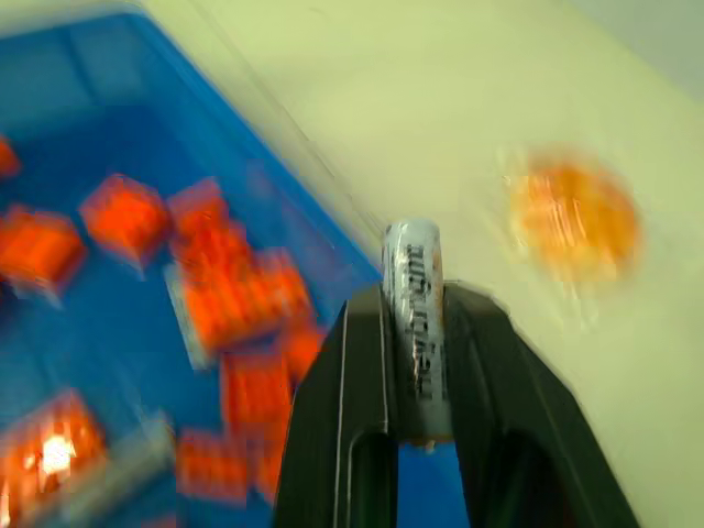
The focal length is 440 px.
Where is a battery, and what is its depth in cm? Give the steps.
Pixel: (411, 259)
Edge pixels: (409, 219), (422, 443)
Span in the image = √((422 - 409)² + (443 - 219)²) = 224 px
Real span ≈ 4.3 cm
Distance from the camera = focal length × real span / span in the image = 440 × 4.3 / 224 = 8.4 cm
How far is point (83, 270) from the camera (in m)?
0.230
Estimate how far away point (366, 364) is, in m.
0.066
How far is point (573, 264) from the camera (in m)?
0.279
